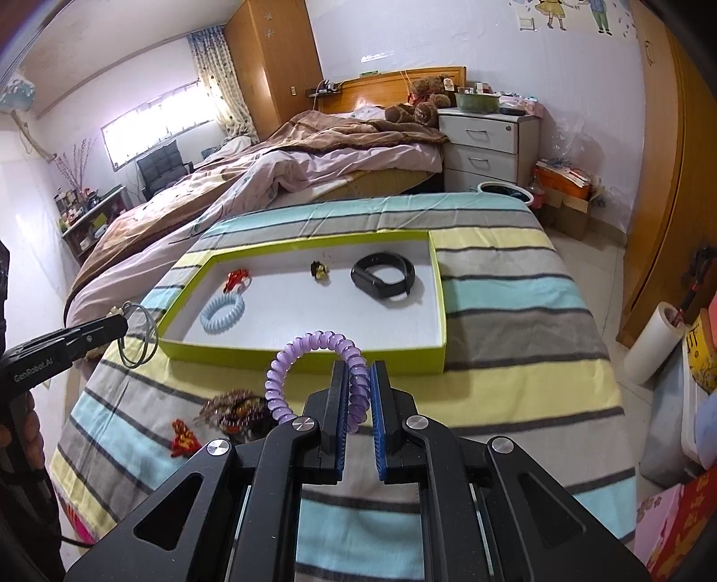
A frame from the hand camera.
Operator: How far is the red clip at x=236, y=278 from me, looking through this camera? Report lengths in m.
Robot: 0.310 m
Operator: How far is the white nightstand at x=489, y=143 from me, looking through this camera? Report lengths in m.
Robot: 0.954 m
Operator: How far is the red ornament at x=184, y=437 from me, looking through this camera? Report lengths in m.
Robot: 0.169 m
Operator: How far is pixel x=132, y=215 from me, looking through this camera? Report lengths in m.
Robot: 1.239 m
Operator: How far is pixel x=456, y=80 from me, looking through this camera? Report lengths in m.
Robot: 1.117 m
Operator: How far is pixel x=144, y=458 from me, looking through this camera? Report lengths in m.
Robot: 0.160 m
